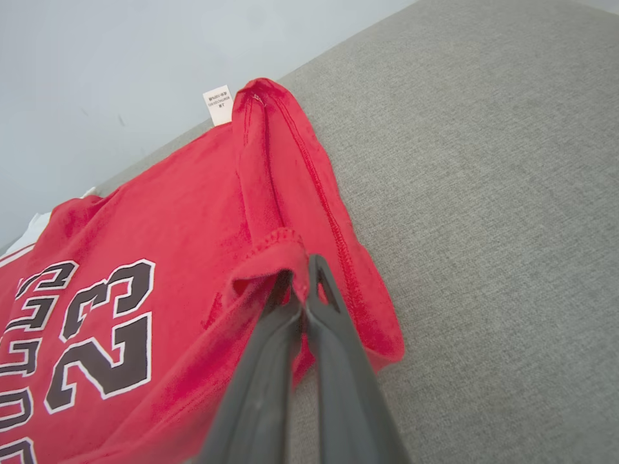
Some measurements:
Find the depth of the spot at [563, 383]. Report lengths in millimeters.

114

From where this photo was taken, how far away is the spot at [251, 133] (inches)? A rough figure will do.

10

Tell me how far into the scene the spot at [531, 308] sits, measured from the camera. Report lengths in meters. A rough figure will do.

0.13

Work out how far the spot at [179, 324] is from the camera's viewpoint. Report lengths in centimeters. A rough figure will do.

19

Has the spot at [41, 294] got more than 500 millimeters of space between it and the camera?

Nope.

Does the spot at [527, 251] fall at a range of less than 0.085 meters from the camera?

Nope.

